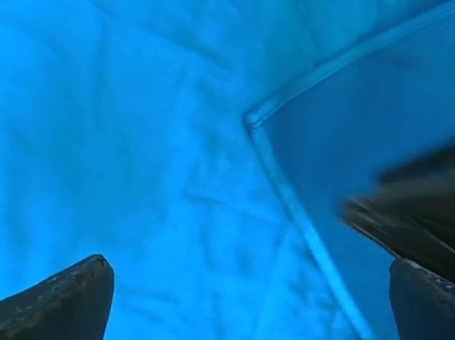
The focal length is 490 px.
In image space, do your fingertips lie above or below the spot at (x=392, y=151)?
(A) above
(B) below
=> (B) below
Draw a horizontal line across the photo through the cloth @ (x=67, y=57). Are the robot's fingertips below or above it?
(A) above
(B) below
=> (B) below
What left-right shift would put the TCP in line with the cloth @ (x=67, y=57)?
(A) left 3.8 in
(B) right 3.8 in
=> (A) left 3.8 in
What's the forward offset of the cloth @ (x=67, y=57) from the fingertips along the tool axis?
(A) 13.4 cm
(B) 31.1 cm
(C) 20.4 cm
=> (A) 13.4 cm
